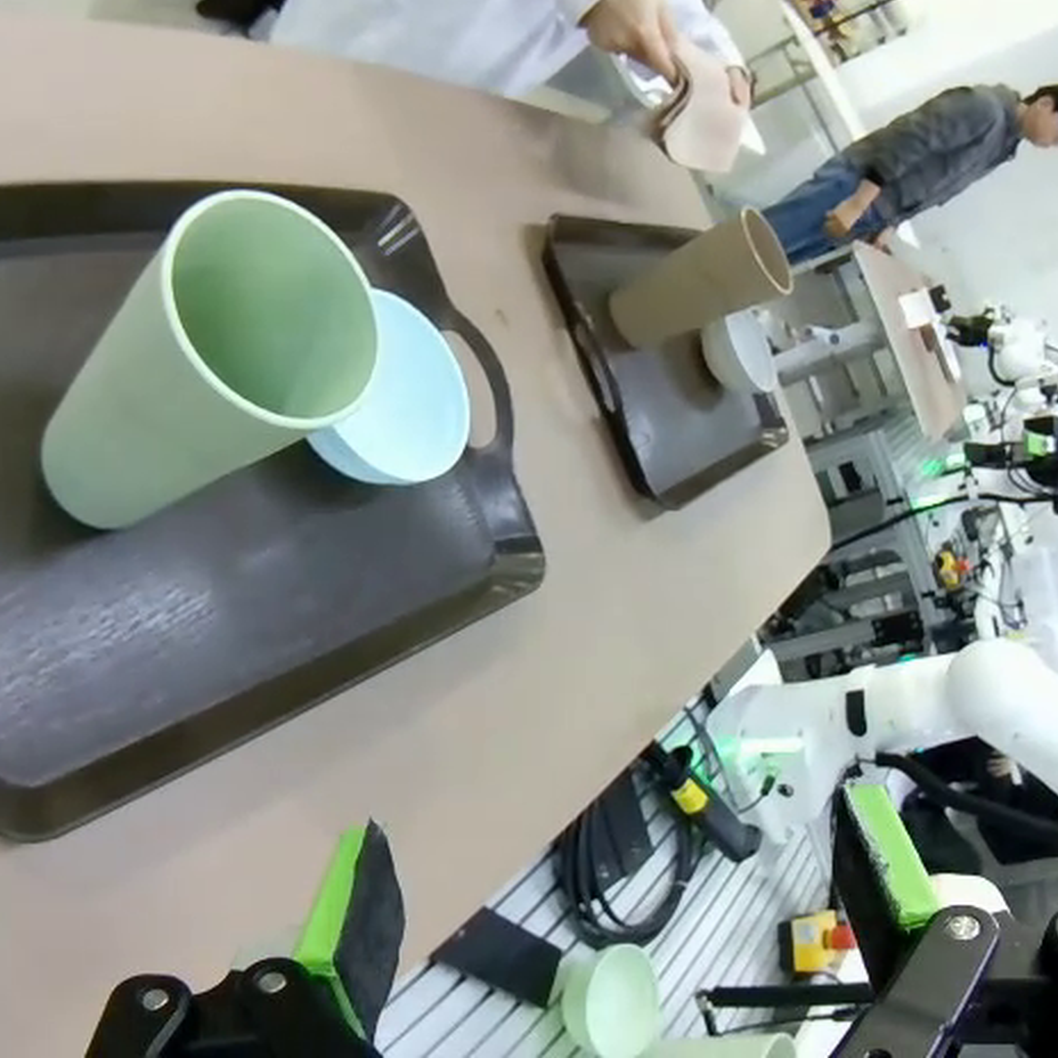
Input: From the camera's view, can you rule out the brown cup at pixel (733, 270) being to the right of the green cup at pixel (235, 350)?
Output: no
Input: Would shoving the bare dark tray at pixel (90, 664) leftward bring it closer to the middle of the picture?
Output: no
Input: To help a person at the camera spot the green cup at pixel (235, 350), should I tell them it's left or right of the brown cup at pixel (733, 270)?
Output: left
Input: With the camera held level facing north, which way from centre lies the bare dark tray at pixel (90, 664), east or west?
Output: west
